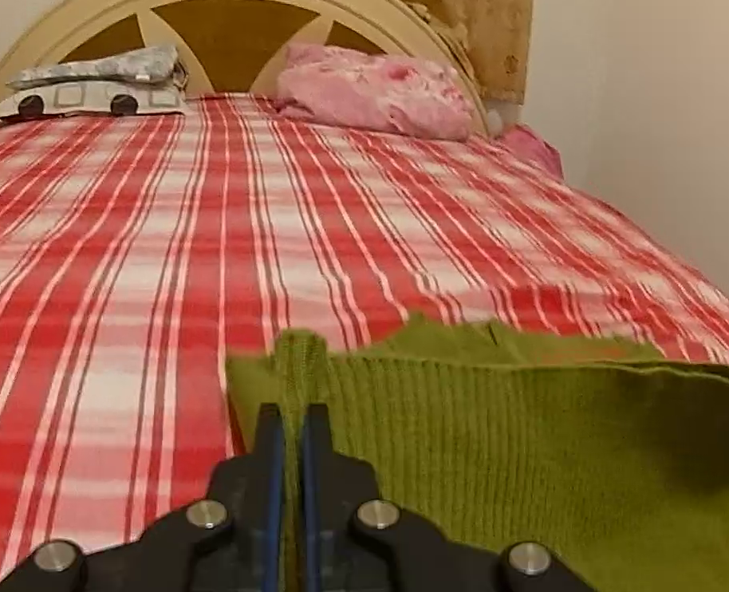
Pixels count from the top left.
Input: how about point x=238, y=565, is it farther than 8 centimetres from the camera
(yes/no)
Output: No.
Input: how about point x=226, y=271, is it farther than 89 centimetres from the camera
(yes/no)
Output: No.
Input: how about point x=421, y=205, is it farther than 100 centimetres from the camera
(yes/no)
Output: No.
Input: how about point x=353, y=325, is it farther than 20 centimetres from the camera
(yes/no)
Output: Yes.
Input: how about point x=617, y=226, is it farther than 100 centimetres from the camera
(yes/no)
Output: No.
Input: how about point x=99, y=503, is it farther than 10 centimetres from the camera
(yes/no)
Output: Yes.
